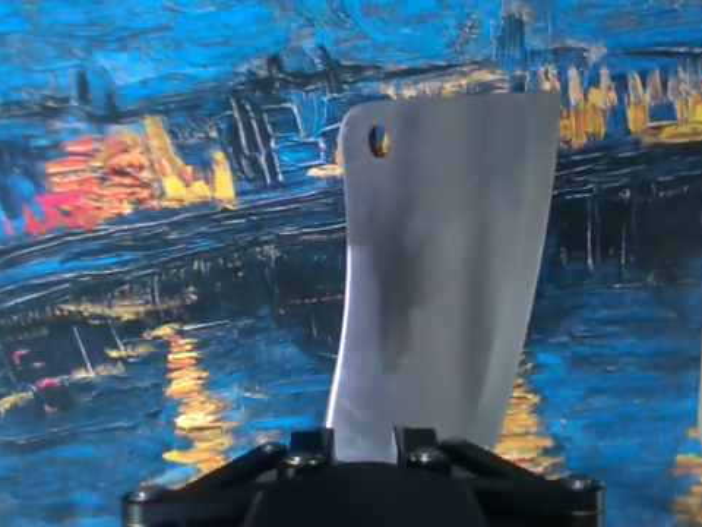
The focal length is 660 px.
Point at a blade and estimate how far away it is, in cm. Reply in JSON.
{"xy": [449, 198], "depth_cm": 26.6}
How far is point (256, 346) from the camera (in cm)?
28.7
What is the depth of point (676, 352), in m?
0.302
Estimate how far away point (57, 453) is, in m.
0.301
